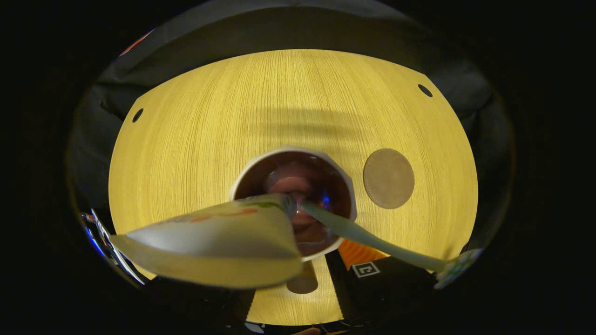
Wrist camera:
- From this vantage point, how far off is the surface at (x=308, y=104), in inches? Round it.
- Approximately 11 in
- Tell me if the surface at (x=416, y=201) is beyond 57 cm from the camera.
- No
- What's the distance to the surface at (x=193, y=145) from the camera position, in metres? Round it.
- Approximately 0.24 m
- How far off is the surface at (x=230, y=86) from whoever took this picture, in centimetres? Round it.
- Approximately 27 cm
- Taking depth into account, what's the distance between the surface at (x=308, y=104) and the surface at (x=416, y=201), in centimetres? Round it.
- Approximately 34 cm
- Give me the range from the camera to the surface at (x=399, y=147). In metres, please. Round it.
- Approximately 0.27 m
